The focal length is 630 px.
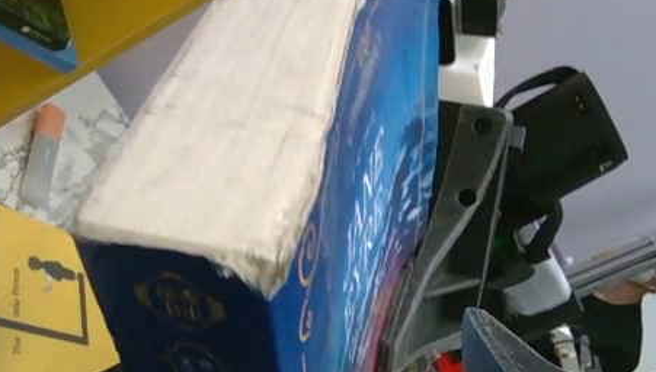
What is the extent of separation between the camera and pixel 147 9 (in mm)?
448

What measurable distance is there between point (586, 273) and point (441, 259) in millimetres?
663

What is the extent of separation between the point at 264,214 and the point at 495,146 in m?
0.207

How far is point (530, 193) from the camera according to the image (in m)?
0.353

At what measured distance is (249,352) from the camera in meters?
0.074

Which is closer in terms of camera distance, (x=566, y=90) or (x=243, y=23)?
(x=243, y=23)

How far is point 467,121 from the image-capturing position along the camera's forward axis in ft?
0.880

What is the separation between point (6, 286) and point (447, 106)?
318mm

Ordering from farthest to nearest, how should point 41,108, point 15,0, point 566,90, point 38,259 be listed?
point 41,108, point 38,259, point 15,0, point 566,90

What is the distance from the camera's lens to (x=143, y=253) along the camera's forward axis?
67 mm

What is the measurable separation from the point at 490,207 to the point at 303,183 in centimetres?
20.8

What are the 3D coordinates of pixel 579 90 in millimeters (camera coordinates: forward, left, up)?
(338, -137, 52)

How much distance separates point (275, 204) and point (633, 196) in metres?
0.826

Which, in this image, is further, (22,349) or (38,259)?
(38,259)

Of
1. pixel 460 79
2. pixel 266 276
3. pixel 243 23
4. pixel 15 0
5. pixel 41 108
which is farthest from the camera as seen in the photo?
pixel 41 108

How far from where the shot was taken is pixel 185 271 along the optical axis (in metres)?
0.068

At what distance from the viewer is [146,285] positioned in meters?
0.071

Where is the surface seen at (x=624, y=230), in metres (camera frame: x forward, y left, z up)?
(0.811, -0.397, -0.059)

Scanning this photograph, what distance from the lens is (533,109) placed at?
34.9cm

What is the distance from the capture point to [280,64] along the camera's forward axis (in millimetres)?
87

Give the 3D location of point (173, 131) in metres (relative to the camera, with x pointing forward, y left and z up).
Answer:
(0.078, 0.018, 0.006)

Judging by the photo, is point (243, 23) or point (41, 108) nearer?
point (243, 23)

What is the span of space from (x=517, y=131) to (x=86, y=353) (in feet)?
1.128
